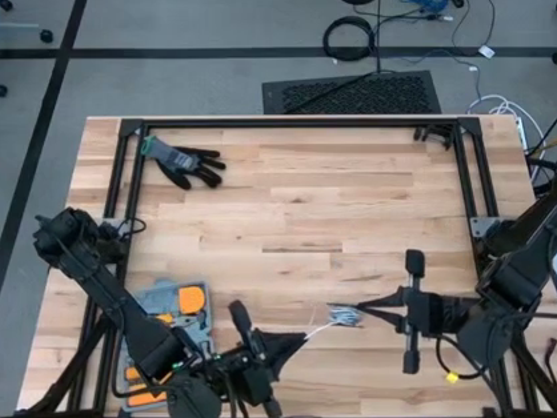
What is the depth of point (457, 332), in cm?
62.0
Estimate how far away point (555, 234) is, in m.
0.61
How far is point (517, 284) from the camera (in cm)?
59.4
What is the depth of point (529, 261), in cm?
60.5
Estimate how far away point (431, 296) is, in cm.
59.0
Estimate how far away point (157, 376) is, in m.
0.59
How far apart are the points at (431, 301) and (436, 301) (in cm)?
2.0
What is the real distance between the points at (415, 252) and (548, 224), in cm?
19.5
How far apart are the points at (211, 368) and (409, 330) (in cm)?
30.2
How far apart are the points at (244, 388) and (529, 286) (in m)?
0.42
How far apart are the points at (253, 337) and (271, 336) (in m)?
0.04
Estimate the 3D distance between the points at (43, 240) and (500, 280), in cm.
68.0
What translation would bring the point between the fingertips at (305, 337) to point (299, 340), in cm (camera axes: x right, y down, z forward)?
-1.1, 0.0, -1.1
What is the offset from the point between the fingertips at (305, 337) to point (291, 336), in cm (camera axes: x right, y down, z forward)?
-2.3, -0.4, -0.5
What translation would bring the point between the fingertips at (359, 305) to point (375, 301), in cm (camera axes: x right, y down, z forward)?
2.3, -1.1, -1.5
